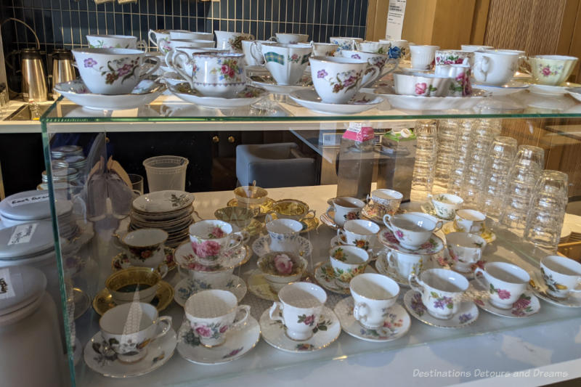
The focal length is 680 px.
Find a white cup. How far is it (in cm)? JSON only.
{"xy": [299, 308], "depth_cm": 110.6}
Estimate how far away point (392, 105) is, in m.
1.078
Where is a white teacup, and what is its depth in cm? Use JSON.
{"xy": [112, 69], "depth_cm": 94.5}
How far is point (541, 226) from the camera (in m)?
1.475
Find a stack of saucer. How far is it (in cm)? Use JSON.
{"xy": [164, 213], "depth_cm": 134.4}
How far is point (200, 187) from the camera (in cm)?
142.9
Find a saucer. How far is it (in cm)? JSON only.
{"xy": [107, 99], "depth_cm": 94.6}
